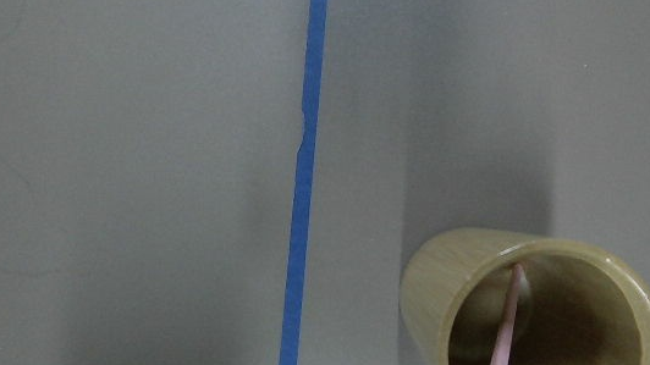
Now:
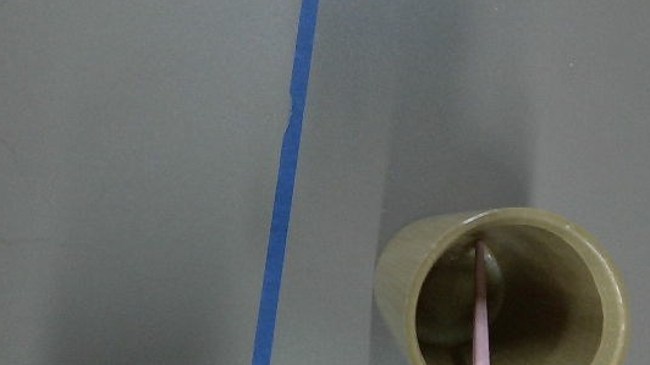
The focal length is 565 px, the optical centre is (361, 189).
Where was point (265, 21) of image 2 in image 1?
[273, 38]
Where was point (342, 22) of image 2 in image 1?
[351, 35]
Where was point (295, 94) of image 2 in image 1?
[307, 111]
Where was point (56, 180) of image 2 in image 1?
[73, 209]
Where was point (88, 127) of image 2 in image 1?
[102, 155]
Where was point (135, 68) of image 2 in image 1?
[145, 93]
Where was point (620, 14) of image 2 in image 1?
[632, 11]
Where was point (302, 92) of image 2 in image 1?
[314, 108]
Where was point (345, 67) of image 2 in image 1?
[356, 81]
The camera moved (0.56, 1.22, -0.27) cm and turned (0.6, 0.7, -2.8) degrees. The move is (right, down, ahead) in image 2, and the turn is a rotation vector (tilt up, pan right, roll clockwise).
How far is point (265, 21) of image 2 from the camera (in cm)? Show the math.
Match in image 1: (273, 38)
Lens distortion: small
With the camera's turn undone = (273, 38) rotated by (-0.6, -0.7, 2.8) degrees = (274, 40)
Disparity in y = 40 - 21 = 19 px
Pixels from centre = 40 - 189 = -149 px
Depth = (focal length * move down - pixels from centre * move ahead) / disparity = (565 * 1.22 - (-149) * (-0.27)) / 19 = (689.3 - 40.23) / 19 = 649.07 / 19 = 34.2 cm
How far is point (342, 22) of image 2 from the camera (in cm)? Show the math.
Match in image 1: (351, 35)
Lens distortion: small
With the camera's turn undone = (351, 35) rotated by (-0.6, -0.7, 2.8) degrees = (352, 41)
Disparity in y = 41 - 22 = 19 px
Pixels from centre = 41 - 189 = -148 px
Depth = (focal length * move down - pixels from centre * move ahead) / disparity = (565 * 1.22 - (-148) * (-0.27)) / 19 = (689.3 - 39.96) / 19 = 649.34 / 19 = 34.2 cm
